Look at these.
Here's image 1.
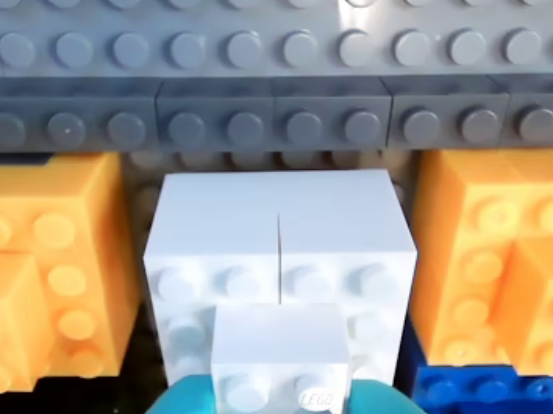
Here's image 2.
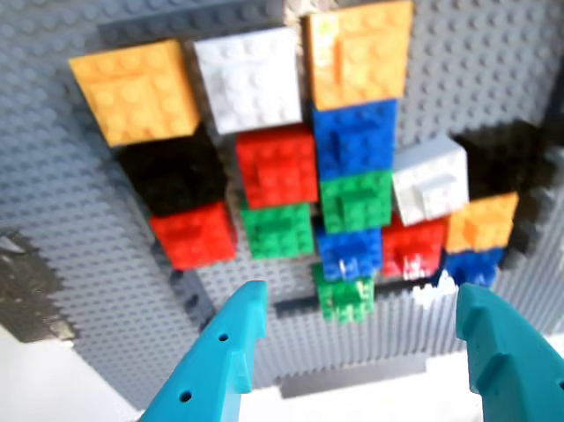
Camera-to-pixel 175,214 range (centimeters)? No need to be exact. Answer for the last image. I'd say 13cm.
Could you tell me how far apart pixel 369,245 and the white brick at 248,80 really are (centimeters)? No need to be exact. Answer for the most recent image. Straight line: 9cm.
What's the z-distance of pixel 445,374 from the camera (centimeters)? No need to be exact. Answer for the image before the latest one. 8cm or so.
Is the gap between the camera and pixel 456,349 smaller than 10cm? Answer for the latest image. nope
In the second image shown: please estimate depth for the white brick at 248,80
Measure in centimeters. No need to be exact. It's 10cm away.
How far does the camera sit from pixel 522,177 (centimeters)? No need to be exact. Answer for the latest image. 14cm or so.
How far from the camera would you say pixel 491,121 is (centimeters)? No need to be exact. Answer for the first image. About 7cm.
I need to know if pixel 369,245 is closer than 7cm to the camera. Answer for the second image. nope
